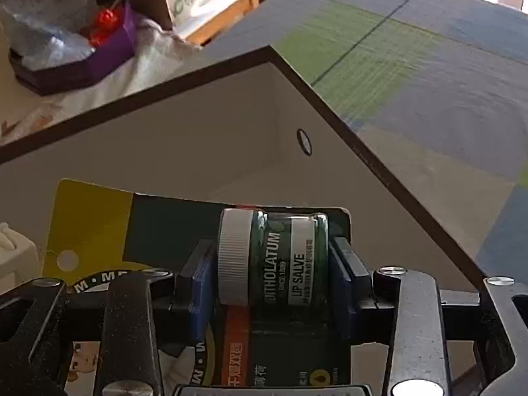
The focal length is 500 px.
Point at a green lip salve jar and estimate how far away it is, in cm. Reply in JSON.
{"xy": [271, 257], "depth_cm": 13.0}
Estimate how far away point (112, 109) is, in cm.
31.3
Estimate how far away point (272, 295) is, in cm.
13.1
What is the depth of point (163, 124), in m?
0.338
